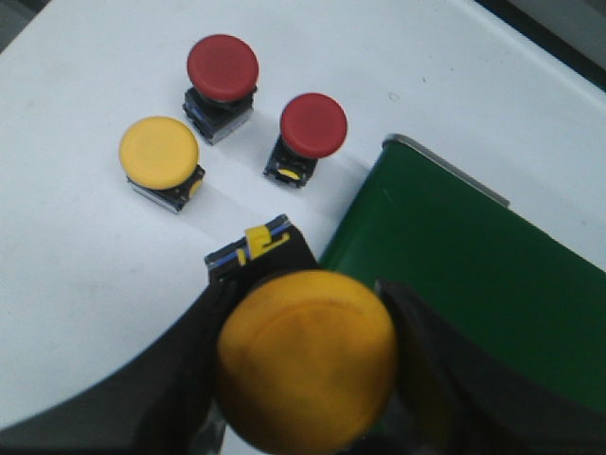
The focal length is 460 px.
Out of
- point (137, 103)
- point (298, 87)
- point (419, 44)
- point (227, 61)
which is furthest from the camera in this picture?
point (419, 44)

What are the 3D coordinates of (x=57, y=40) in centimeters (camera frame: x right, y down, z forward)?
(-16.3, -11.0, 31.0)

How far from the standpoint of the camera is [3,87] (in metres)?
0.297

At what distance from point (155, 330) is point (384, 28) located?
0.277 m

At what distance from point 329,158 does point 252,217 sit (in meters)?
0.071

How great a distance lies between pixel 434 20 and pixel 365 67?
0.076m

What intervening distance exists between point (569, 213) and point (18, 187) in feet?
1.291

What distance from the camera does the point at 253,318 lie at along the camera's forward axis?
95mm

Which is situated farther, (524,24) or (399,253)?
(524,24)

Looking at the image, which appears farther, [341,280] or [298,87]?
[298,87]

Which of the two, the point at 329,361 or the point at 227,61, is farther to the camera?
the point at 227,61

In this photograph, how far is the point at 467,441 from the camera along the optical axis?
0.070m

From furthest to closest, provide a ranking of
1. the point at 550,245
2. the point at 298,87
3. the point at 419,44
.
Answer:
the point at 419,44
the point at 298,87
the point at 550,245

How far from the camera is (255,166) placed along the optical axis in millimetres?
324

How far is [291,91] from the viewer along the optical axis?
341 millimetres

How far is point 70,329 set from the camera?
279 mm

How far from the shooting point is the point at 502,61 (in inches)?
15.08

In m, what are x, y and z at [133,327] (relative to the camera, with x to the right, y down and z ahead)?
(-0.105, 0.074, 0.287)

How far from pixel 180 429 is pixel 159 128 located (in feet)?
0.613

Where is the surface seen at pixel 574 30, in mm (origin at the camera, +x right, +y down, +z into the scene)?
(215, -140, 373)

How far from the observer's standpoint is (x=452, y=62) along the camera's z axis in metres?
0.373

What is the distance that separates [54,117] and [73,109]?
1.2 cm

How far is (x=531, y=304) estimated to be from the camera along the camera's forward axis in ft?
0.878
